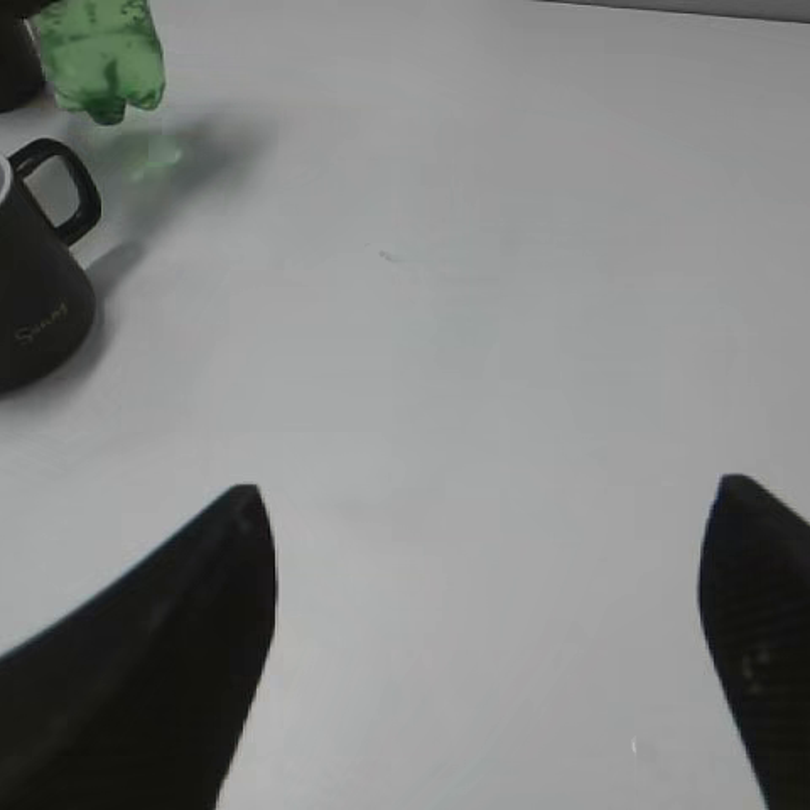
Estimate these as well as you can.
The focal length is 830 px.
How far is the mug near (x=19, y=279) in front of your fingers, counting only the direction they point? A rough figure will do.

258 millimetres

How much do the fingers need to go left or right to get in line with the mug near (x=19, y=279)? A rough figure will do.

left 204 millimetres

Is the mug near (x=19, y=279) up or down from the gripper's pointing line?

down

